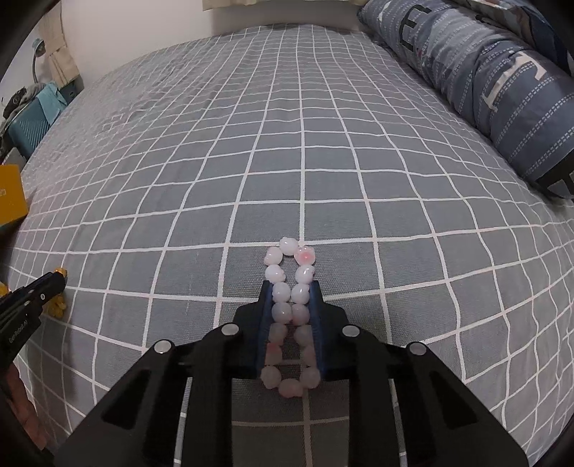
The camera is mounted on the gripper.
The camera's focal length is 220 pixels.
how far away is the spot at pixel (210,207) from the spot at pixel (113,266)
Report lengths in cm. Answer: ~9.7 cm
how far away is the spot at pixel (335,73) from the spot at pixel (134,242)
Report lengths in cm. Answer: ~46.3 cm
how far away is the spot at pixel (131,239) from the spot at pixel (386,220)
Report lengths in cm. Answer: ~20.3 cm
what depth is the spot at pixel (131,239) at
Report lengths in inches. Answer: ~5.8 in
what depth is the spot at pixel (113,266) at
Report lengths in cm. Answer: ~13.3 cm
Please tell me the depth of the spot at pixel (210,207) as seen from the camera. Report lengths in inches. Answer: ~6.5 in
